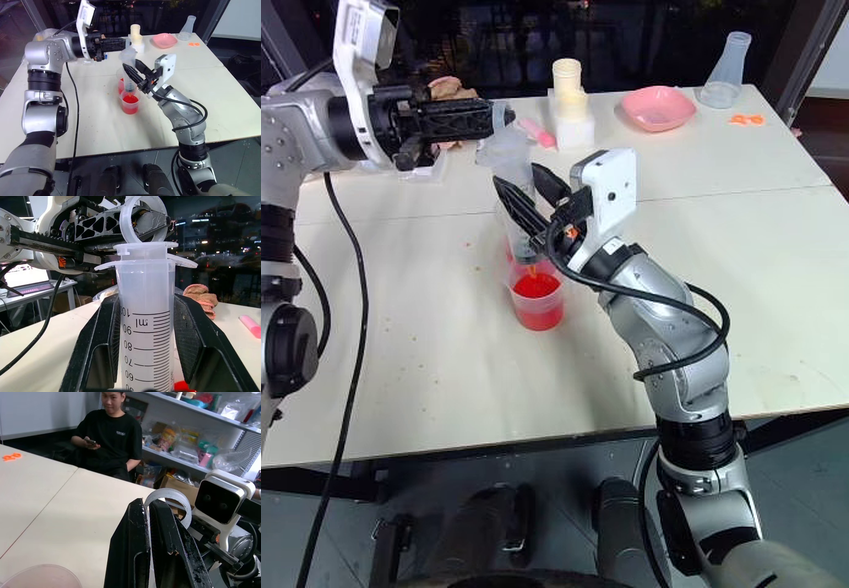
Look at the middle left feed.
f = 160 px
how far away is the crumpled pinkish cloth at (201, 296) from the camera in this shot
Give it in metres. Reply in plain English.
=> The estimated depth of the crumpled pinkish cloth at (201, 296) from the camera is 0.57 metres.
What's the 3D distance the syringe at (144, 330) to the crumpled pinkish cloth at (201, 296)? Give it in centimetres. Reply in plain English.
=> In the real scene, the syringe at (144, 330) and the crumpled pinkish cloth at (201, 296) are separated by 54 centimetres, point to point.
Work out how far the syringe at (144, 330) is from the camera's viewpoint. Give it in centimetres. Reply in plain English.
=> The syringe at (144, 330) appears at a camera distance of 9 centimetres.
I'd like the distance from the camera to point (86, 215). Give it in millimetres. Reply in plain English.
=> From the viewpoint of this photo, point (86, 215) is 124 millimetres away.
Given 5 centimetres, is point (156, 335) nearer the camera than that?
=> no
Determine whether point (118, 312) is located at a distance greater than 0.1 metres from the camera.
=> no
